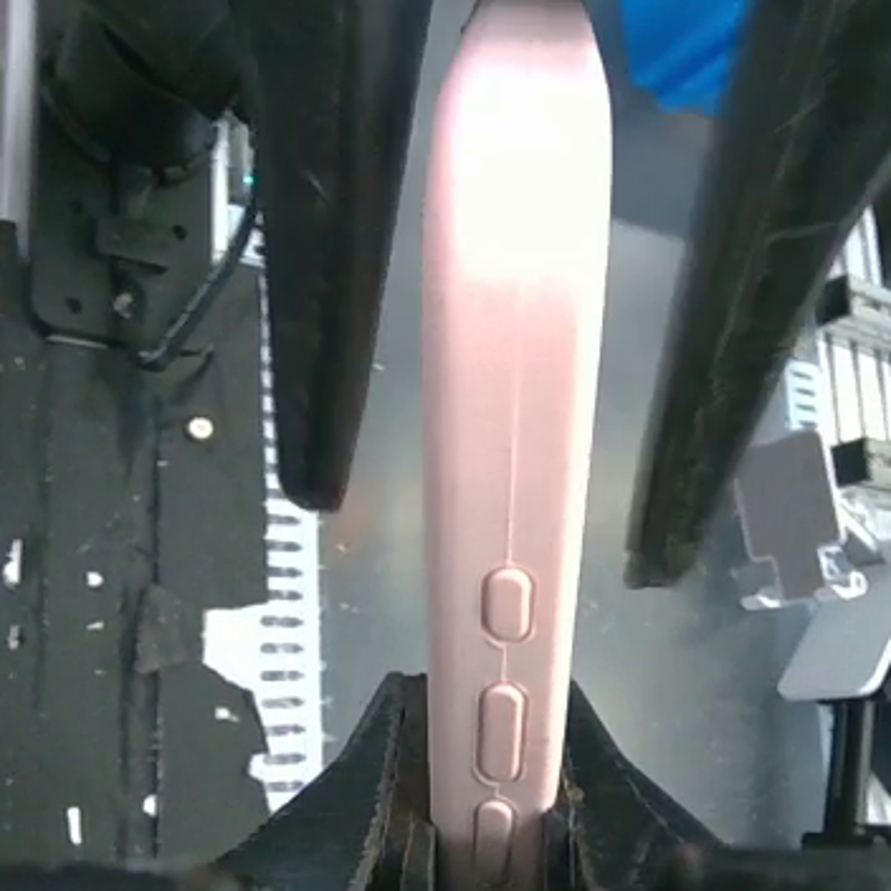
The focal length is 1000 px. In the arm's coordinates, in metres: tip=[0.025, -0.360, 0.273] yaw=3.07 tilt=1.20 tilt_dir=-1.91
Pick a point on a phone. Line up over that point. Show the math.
Phone: pixel (515, 408)
Spot straight below the gripper: (69, 756)
Gap right in the picture: about -0.047 m, after correcting for the viewing angle (in raw pixels, the point is right of the landing spot)
Gap up in the picture: about 0.009 m
Picture right, in the arm's axes = (cos(yaw), sin(yaw)) = (cos(3.07), sin(3.07)) = (-0.997, 0.072)
Picture up, in the arm's axes = (-sin(yaw), cos(yaw)) = (-0.072, -0.997)
Move = gap right * picture right + gap up * picture up = -0.047 * (-0.997, 0.072) + 0.009 * (-0.072, -0.997) = (0.046, -0.012) m
Goal = tip + move = (0.025, -0.360) + (0.046, -0.012) = (0.071, -0.372) m
Distance to move = sqrt(0.046^2 + (-0.012)^2) = 0.048 m
Lined up already (within 0.02 m)? 0.048 >= 0.02, so no
